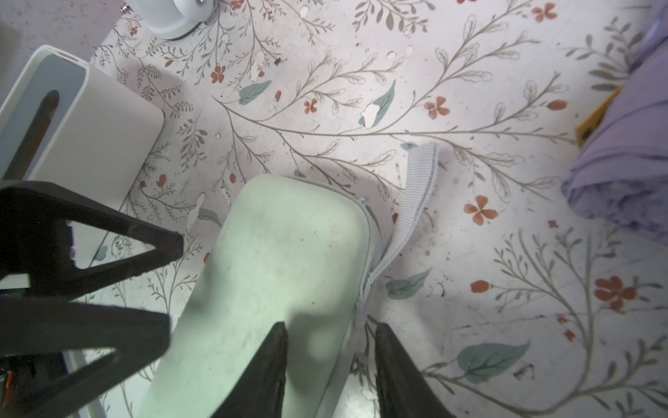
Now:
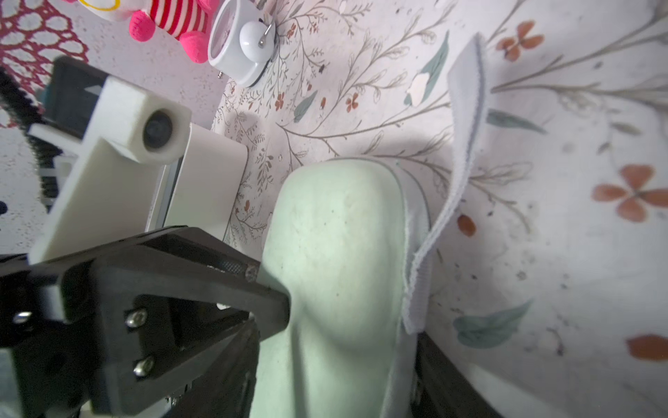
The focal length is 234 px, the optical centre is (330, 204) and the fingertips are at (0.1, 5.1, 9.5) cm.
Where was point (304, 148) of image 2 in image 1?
[253, 134]
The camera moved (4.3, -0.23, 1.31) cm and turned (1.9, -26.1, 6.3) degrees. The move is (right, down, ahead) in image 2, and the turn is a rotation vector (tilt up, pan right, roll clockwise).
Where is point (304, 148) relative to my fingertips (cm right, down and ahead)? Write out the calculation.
Match in image 1: (253, 134)
Lens distortion: small
Without the rotation = (253, 134) rotated by (-1.9, 26.1, -6.3) degrees = (356, 148)
Disparity in x = 356 - 304 = 52 px
Pixels from centre = 356 - 330 = 26 px
Depth = (focal length * move right - pixels from centre * move ahead) / disparity = (234 * 4.3 - 26 * 1.31) / 52 = (1006.2 - 34.06) / 52 = 972.14 / 52 = 18.7 cm
Right of the camera: about -2.1 cm
Down from the camera: about -4.2 cm
From the fingertips = (right, down, depth) - fingertips = (-2.1, -4.2, 18.7) - (0.1, 5.1, 9.5) = (-2.2, -9.3, 9.2) cm
Between the fingers? no
